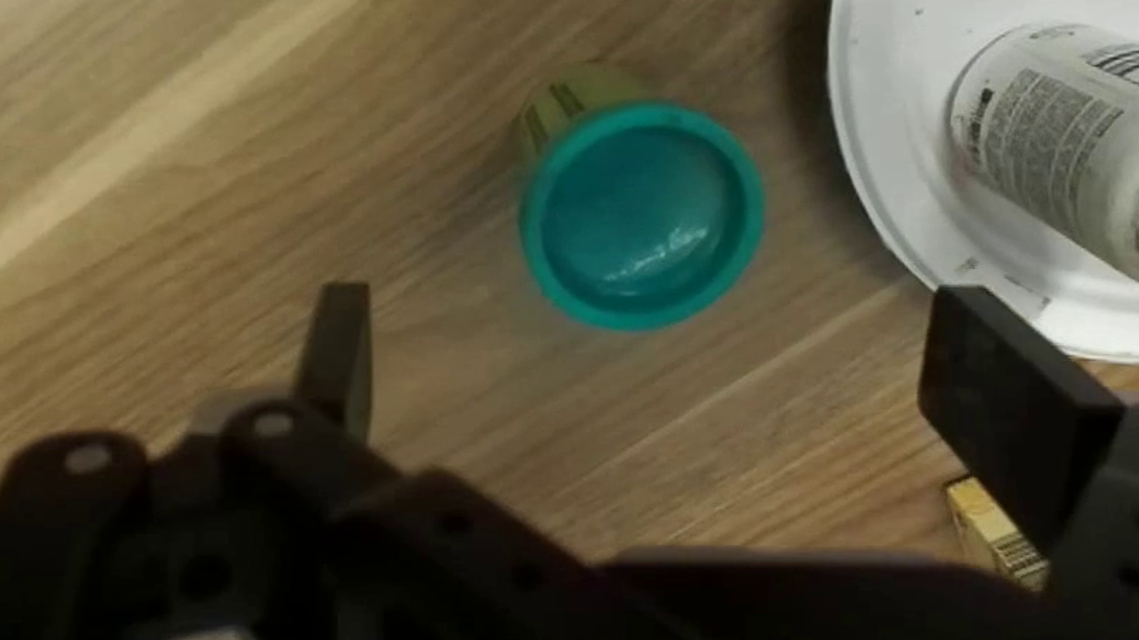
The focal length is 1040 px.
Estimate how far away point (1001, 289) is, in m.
0.269
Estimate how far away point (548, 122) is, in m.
0.234
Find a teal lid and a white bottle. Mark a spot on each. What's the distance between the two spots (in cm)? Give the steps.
Teal lid: pixel (643, 204), depth ≈ 21.9 cm
White bottle: pixel (1102, 126), depth ≈ 22.1 cm
Gap across the image ≈ 9.9 cm
Depth gap = 22.1 - 21.9 = 0.2 cm
Distance = √(gap across the image² + depth gap²) = √(9.9² + 0.2²) = 9.9 cm
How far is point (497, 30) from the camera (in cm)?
25.4
